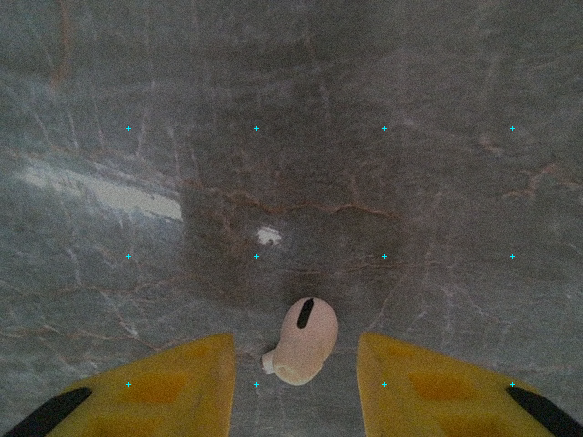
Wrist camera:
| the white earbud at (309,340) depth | 3.6 inches |
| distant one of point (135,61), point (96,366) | point (96,366) |
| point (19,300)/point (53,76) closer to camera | point (53,76) |
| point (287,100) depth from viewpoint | 3.0 inches |
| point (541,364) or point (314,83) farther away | point (541,364) |
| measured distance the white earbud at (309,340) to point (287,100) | 2.3 inches |
